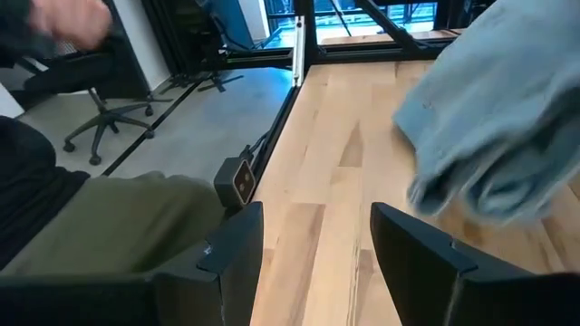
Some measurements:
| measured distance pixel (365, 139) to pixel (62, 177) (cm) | 64.0 |
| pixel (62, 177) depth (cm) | 63.1 |
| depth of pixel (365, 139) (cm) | 44.8 |
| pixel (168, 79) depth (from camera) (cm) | 322.9 |
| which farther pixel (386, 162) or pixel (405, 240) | pixel (386, 162) |
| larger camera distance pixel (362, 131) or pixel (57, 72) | pixel (57, 72) |
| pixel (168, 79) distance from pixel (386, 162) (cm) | 335.0 |
